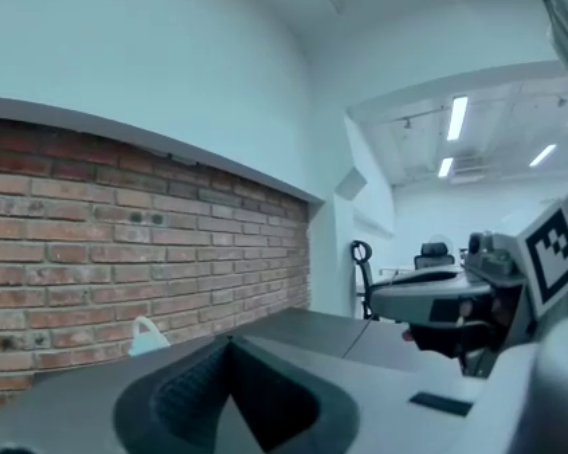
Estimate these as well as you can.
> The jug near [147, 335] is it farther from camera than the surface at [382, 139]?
no
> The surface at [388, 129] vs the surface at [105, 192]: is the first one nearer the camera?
no
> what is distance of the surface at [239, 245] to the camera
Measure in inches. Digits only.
34.2
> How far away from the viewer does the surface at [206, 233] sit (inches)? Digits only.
28.5
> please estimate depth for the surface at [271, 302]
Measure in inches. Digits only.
40.0
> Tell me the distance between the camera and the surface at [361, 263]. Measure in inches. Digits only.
52.5
